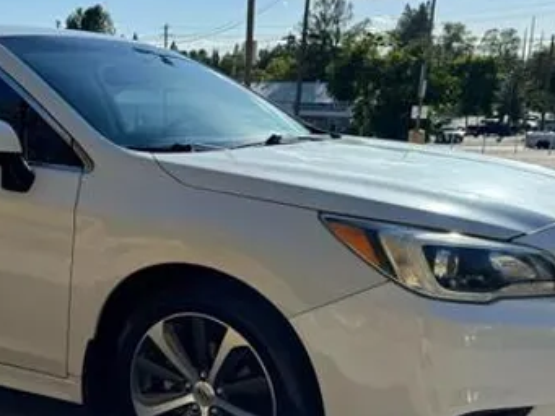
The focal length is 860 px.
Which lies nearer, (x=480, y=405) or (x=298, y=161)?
(x=480, y=405)

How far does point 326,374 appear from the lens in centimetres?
274

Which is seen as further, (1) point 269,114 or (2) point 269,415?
(1) point 269,114

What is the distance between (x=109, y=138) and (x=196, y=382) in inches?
38.3

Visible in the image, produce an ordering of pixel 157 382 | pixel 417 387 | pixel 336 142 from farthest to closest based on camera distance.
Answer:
pixel 336 142
pixel 157 382
pixel 417 387

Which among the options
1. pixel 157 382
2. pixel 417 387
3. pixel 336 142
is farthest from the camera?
pixel 336 142

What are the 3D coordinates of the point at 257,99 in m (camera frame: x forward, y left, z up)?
(4.61, 0.11, 0.56)

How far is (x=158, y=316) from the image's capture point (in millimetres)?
3027

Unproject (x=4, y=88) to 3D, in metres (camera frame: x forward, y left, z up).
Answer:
(3.46, 1.11, 0.49)

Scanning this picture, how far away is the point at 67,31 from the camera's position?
413 centimetres

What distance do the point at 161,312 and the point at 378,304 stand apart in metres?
0.80

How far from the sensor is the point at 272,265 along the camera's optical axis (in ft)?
9.12

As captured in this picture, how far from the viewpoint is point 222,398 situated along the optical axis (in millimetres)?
2974

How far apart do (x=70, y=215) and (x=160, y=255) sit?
0.43 metres

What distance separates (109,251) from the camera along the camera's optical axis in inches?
120

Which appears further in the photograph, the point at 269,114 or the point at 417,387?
the point at 269,114

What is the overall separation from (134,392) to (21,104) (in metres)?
1.23

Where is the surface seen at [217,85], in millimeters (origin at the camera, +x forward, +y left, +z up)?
(4396, 308, 614)

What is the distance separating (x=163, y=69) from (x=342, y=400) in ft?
6.70

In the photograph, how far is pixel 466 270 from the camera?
2.65m

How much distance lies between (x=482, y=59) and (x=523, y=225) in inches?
3210

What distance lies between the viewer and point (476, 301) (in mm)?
2635

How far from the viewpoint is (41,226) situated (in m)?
3.20
